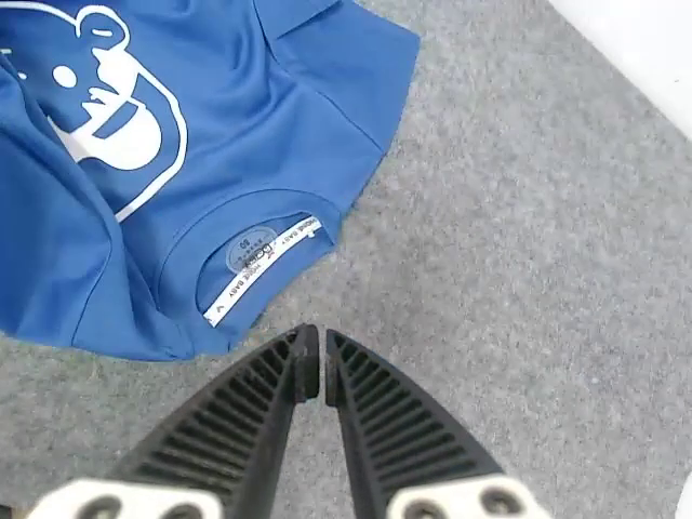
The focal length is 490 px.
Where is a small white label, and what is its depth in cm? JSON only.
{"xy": [304, 229], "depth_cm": 32.1}
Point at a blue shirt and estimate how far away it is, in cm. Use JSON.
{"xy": [193, 143], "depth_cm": 29.7}
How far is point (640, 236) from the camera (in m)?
0.461
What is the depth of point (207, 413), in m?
0.095
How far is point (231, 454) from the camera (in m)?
0.086
